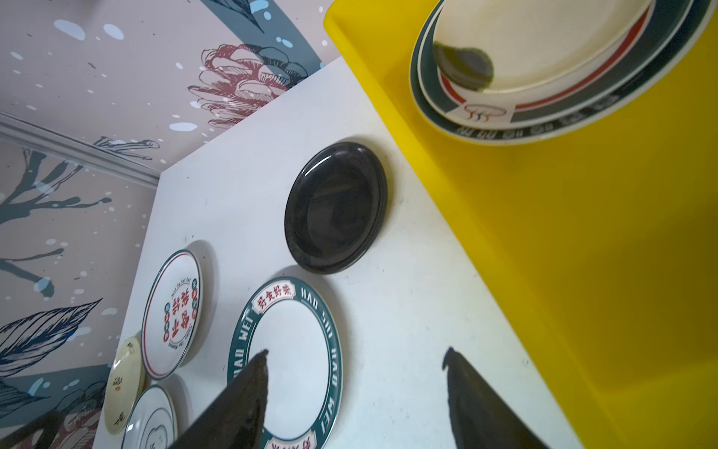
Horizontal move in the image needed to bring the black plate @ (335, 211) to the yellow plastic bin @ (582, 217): right.
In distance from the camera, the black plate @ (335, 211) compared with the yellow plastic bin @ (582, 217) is farther.
